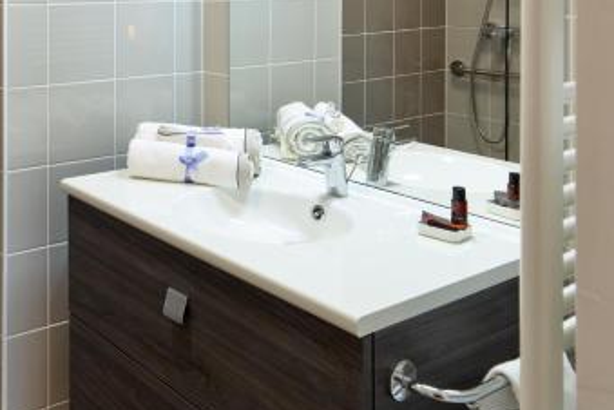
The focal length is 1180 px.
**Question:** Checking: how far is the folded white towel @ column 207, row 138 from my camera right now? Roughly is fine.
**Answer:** about 264 centimetres

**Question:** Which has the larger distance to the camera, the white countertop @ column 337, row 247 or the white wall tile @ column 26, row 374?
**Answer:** the white wall tile

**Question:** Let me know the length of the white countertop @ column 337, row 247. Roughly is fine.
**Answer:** about 85 centimetres

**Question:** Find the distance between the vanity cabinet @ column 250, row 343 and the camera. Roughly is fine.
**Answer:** about 210 centimetres

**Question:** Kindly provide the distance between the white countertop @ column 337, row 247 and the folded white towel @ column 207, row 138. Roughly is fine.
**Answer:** about 53 centimetres

